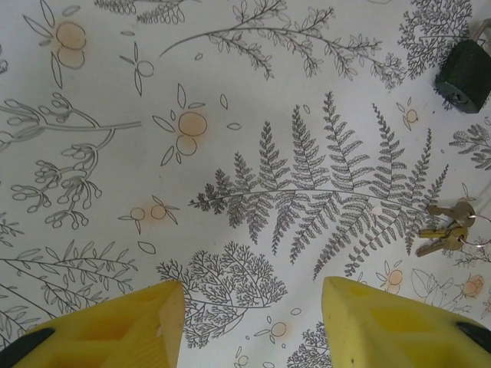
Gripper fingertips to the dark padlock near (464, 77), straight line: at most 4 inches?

No

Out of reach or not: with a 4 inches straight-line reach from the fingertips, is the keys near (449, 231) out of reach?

Yes

